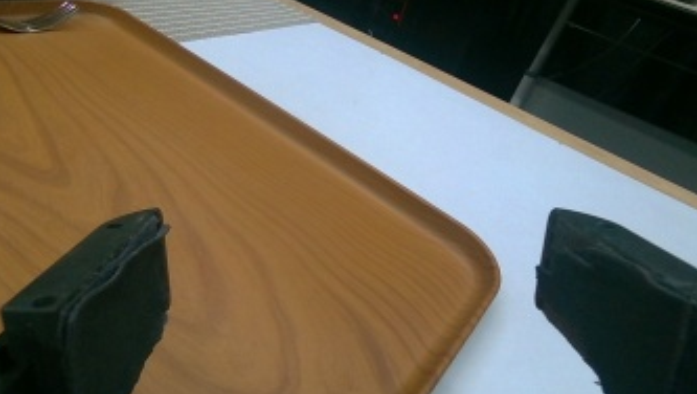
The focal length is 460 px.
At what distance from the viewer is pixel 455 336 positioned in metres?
0.196

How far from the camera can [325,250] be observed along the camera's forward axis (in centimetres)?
22.0

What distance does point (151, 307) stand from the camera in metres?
0.083

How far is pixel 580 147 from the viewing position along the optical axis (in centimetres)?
45.4

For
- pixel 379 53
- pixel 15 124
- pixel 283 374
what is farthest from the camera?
pixel 379 53

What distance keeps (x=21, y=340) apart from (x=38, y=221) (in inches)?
5.98

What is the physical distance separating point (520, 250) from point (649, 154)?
1.662 meters

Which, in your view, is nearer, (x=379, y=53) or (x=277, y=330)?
(x=277, y=330)

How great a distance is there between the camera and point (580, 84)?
165.7 cm

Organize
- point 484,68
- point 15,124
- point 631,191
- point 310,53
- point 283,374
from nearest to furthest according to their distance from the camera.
point 283,374 < point 15,124 < point 631,191 < point 310,53 < point 484,68

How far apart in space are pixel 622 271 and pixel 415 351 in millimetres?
125

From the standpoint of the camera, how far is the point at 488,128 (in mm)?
406

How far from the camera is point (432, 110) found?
0.403 meters

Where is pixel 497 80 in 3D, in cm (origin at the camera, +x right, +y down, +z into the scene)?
(54.7, -43.1, 173.3)

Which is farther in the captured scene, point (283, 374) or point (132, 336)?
point (283, 374)

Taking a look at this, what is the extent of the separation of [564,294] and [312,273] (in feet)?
0.426

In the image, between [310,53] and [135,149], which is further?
[310,53]

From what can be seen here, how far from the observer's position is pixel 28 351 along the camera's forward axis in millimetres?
58

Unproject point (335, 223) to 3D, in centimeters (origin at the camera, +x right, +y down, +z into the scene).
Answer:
(-0.7, 1.4, 23.9)

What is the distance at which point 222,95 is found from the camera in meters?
0.312

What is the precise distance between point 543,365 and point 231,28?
384 millimetres

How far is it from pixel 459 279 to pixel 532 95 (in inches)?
64.86

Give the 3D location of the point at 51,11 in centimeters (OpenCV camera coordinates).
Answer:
(-23.1, -14.4, 33.6)
